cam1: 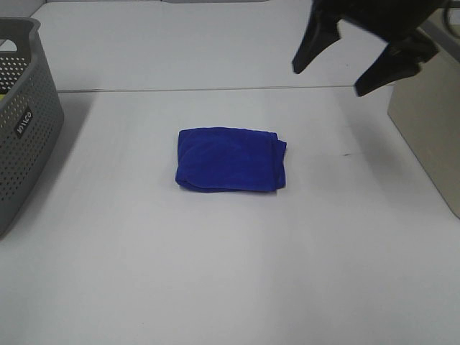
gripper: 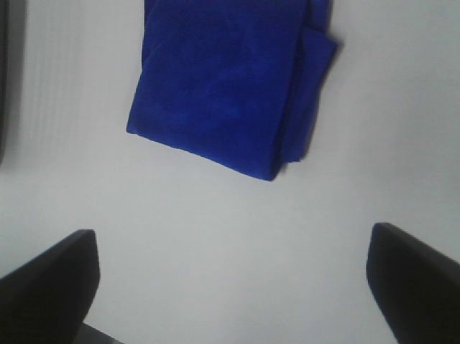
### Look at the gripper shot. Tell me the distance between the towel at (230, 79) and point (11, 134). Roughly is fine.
Approx. 0.33 metres

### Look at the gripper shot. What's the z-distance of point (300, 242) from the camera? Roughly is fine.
Approx. 0.33 metres

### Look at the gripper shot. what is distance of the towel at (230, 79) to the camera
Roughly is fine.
Approx. 0.32 metres

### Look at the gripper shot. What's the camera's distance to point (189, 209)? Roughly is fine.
Approx. 0.37 metres

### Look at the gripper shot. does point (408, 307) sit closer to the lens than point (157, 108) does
Yes

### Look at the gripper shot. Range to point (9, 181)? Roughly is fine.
Approx. 0.49 metres

